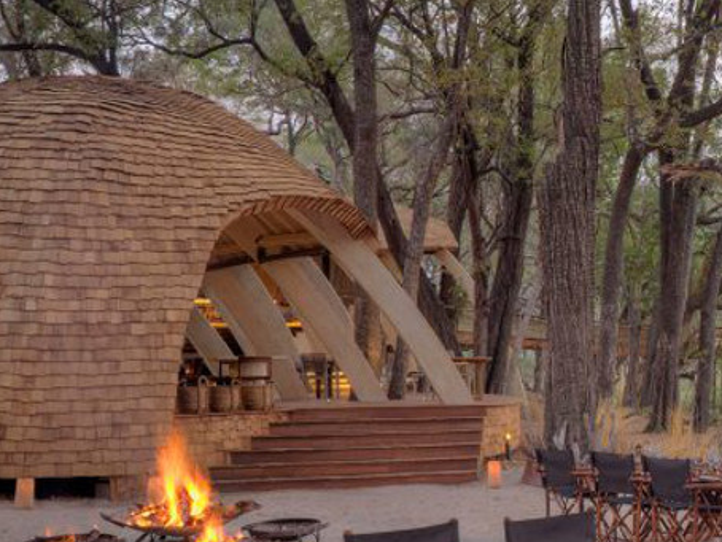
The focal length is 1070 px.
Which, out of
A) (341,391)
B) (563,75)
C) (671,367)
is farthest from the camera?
(341,391)

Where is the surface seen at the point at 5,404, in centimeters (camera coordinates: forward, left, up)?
(1152, 390, -147)

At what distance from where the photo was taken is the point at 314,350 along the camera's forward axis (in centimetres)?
2380

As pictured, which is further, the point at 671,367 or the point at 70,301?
the point at 671,367

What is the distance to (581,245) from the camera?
1291 centimetres

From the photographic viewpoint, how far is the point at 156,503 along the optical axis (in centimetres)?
967

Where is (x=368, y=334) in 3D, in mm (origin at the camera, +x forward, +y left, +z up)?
(19184, -125, -1156)

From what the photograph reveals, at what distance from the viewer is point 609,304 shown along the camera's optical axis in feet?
60.3

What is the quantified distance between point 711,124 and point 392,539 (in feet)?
68.1

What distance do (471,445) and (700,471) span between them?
5.07 m

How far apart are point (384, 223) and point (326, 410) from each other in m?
5.55

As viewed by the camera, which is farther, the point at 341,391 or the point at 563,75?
the point at 341,391

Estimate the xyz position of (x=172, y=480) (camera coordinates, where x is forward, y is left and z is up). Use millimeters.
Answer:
(10141, 1825, -2031)

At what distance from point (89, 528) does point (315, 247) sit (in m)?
7.87

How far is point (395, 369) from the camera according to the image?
60.4 feet

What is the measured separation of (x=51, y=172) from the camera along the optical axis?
12.6 meters

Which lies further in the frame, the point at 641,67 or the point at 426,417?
the point at 641,67

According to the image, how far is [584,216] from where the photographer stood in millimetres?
12965

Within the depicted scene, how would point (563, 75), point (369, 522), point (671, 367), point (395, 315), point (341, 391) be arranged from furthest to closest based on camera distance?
point (341, 391) > point (671, 367) > point (395, 315) > point (563, 75) > point (369, 522)

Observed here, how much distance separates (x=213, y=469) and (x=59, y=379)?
2401 mm

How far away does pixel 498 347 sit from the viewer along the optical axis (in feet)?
63.3

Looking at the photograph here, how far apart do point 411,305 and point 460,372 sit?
6.46 feet

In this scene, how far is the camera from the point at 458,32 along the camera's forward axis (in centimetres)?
1783
